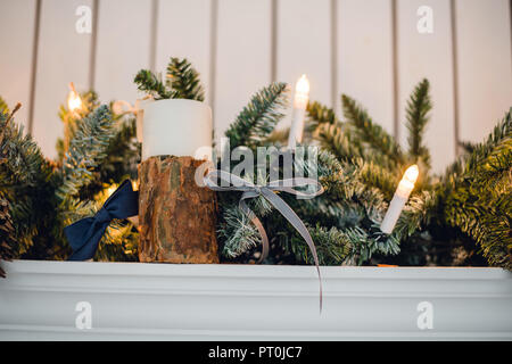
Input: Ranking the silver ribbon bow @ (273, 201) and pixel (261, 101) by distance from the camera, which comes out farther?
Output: Probably pixel (261, 101).
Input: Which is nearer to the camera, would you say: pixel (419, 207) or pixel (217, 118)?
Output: pixel (419, 207)
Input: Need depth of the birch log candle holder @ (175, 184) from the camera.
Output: Estimated at 681 mm.
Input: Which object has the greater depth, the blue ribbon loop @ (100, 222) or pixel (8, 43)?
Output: That's pixel (8, 43).
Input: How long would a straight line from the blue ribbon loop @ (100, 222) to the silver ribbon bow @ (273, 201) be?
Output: Roughly 222 mm in a straight line.
